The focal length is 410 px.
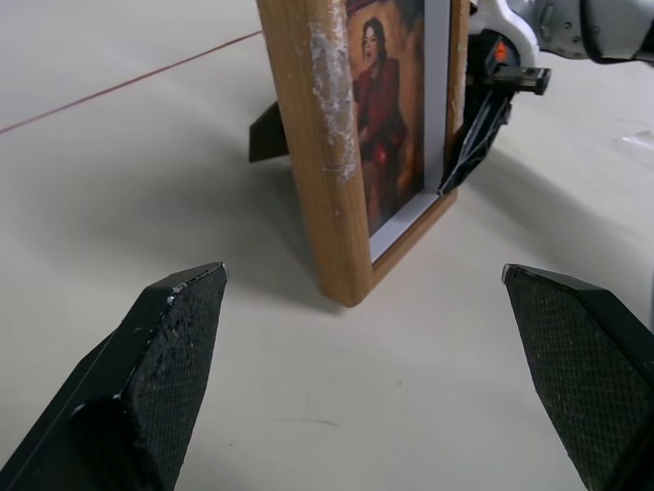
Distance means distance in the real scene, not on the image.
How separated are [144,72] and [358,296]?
0.229 m

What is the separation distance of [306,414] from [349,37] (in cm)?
15.6

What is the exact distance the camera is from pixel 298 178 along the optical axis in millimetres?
169

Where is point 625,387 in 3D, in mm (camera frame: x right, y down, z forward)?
(46, 21, 61)

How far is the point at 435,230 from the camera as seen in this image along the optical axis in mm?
259

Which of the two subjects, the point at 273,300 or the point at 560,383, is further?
the point at 273,300

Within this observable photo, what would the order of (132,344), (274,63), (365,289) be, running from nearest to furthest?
(132,344), (274,63), (365,289)

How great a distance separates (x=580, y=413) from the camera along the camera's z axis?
0.232 feet

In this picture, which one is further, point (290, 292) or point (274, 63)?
point (290, 292)

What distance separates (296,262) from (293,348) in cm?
4.9

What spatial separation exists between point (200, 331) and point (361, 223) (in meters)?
0.108

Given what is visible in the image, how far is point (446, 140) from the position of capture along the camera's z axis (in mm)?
230

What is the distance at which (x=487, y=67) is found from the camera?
233 mm

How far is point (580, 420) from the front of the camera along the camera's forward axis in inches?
2.77

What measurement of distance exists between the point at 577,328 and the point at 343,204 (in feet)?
0.353

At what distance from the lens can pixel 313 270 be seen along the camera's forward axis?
21.7 cm

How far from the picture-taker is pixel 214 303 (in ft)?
0.301

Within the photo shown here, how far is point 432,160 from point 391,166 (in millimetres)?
37

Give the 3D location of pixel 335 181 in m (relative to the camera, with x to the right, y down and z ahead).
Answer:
(0.003, -0.026, 0.161)

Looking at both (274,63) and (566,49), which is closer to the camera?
(274,63)

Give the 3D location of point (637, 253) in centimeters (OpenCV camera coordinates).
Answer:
(22.6, 0.5, 29.1)

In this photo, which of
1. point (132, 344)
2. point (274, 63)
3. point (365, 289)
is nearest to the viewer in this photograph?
point (132, 344)

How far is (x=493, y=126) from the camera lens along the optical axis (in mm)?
240
